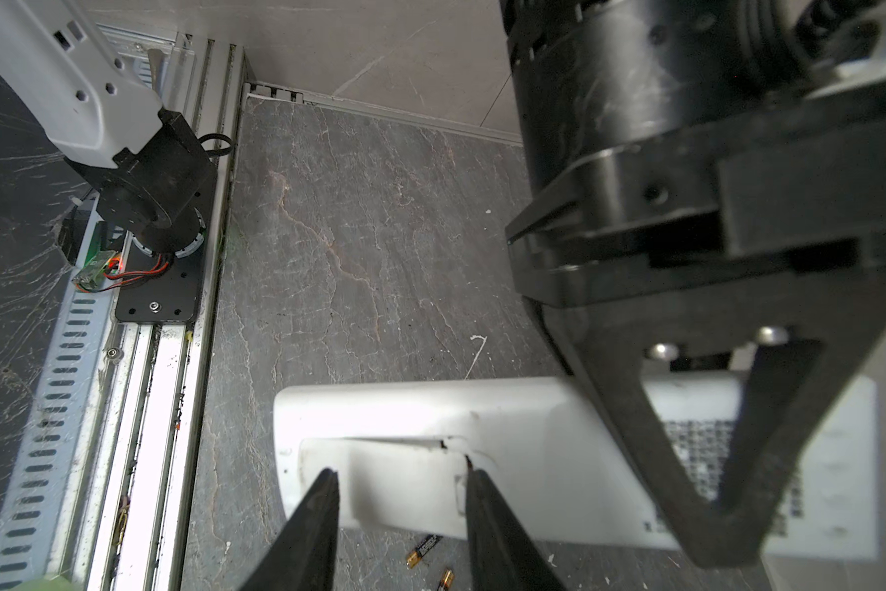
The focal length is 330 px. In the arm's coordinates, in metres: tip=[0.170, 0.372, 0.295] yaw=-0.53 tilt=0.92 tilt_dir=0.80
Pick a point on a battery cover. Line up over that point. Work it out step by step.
Battery cover: pixel (395, 470)
Where the gripper would land: (381, 479)
Error right in the picture ≈ 0.004 m
Error up in the picture ≈ 0.003 m
Picture right, in the arm's axes = (cos(yaw), sin(yaw)) = (cos(-0.53), sin(-0.53)) = (0.863, -0.506)
Picture up, in the arm's axes = (-sin(yaw), cos(yaw)) = (0.506, 0.863)
Move = error right × picture right + error up × picture up = 0.004 × (0.863, -0.506) + 0.003 × (0.506, 0.863) = (0.005, 0.001) m
New position = tip + move = (0.170, 0.372) + (0.005, 0.001) = (0.175, 0.373) m
Distance to move = √(0.005² + 0.001²) = 0.005 m
Lined up already (within 0.02 m)? 0.005 < 0.02, so yes
